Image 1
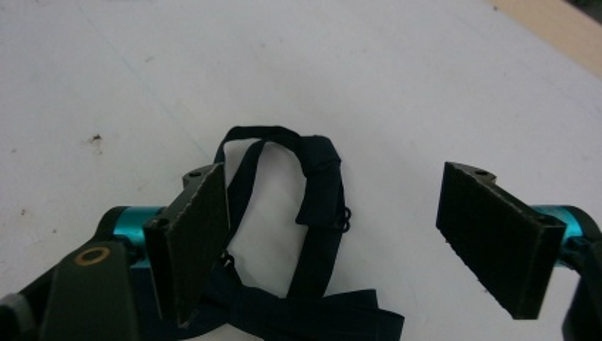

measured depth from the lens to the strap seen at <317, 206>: 0.141 m
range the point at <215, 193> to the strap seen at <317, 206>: 0.059 m
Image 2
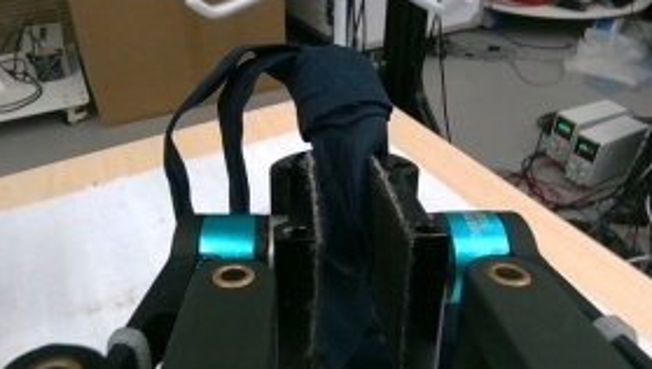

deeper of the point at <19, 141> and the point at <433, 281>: the point at <19, 141>
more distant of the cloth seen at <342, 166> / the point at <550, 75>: the point at <550, 75>
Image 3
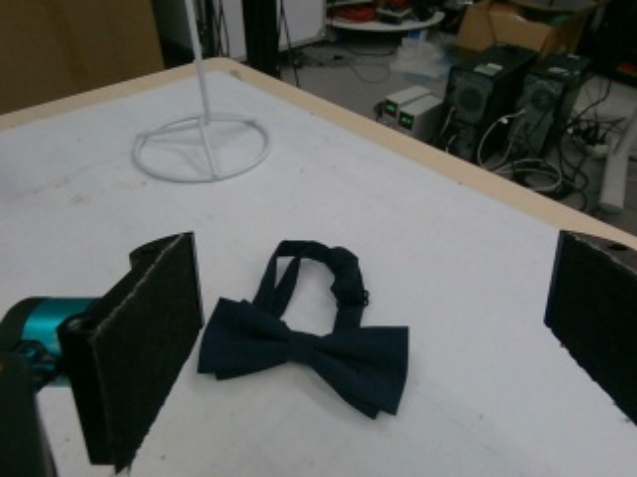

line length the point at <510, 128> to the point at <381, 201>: 1.446 m
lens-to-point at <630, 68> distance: 2.189 m
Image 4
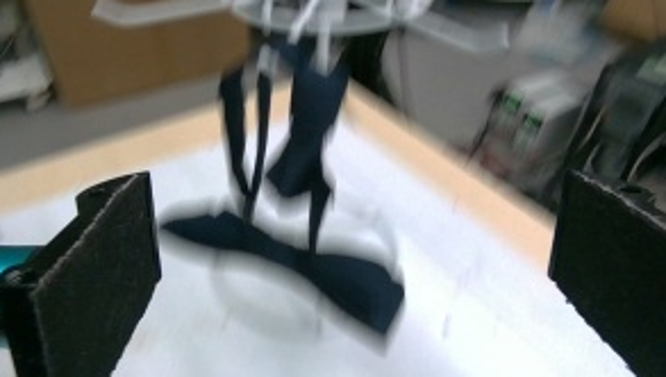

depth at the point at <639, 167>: 1.454 m
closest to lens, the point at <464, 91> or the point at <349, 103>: the point at <349, 103>
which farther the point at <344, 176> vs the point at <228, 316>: the point at <344, 176>
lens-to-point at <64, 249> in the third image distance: 0.331 m
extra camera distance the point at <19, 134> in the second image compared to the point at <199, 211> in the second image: 1.383 m
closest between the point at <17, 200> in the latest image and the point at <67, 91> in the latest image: the point at <17, 200> in the latest image
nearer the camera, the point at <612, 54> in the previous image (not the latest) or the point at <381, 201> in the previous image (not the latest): the point at <381, 201> in the previous image (not the latest)
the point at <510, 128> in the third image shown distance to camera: 1.603 m
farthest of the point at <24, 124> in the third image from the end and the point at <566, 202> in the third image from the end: the point at <24, 124> in the third image from the end
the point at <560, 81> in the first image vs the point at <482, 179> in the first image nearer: the point at <482, 179> in the first image
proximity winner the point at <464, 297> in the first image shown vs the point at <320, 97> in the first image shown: the point at <464, 297> in the first image shown
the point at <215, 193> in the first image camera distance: 0.093 m
